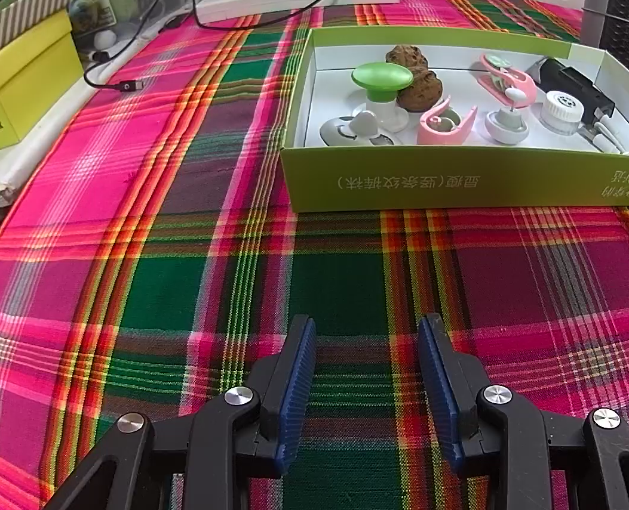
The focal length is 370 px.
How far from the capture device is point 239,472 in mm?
67

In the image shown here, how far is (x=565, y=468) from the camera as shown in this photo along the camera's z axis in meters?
0.06

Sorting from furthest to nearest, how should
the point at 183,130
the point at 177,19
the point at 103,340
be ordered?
the point at 177,19 > the point at 183,130 > the point at 103,340

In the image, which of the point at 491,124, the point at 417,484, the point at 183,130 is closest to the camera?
the point at 417,484

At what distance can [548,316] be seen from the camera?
120mm

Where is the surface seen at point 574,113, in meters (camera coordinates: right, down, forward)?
(0.151, -0.083, 0.166)

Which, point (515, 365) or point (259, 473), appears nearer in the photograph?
point (259, 473)

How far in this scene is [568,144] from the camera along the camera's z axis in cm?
17.4

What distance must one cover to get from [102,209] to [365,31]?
203 millimetres

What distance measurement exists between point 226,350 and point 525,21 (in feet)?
1.51

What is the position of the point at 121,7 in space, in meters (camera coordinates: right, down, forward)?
(-0.285, -0.332, 0.375)

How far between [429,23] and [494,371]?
344 mm

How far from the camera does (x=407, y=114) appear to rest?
0.641 feet

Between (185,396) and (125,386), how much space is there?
0.091ft

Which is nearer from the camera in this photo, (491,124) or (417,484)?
(417,484)

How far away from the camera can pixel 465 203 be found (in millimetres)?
150

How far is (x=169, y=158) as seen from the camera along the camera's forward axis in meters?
0.20

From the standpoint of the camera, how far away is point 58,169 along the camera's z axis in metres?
0.22

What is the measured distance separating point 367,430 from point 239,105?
0.687 feet

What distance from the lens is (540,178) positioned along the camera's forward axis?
0.432 feet

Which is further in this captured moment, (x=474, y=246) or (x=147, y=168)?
(x=147, y=168)

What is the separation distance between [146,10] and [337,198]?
0.50 m

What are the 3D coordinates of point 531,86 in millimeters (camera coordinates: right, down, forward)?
(133, -106, 183)
